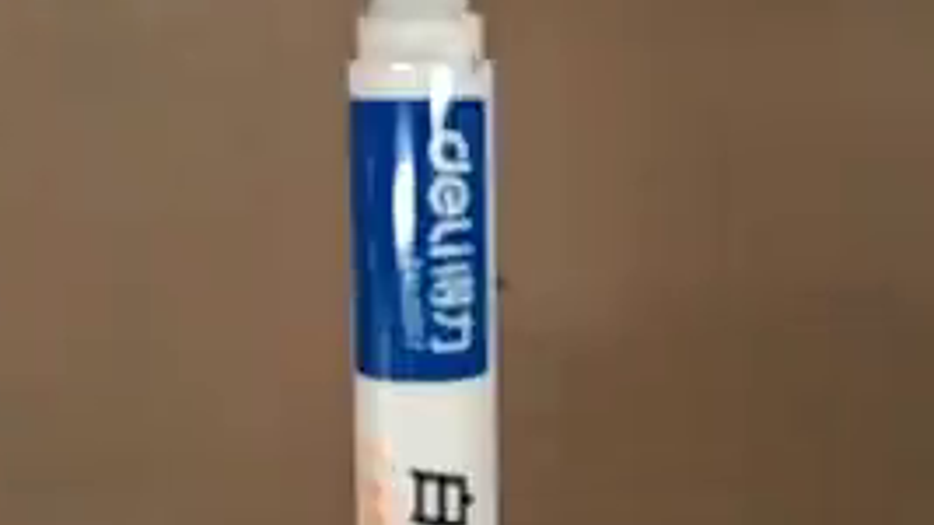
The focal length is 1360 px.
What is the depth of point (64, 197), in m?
0.260
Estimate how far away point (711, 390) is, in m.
0.270
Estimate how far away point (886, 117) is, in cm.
25.5
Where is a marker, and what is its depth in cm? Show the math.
Pixel: (421, 201)
Edges: (354, 433), (493, 431)
Apparent size = sqrt((493 - 354)^2 + (433 - 431)^2) = 139 px
Actual size ≈ 1.4 cm
Depth = focal length * actual size / apparent size = 1360 * 1.4 / 139 = 13.7 cm
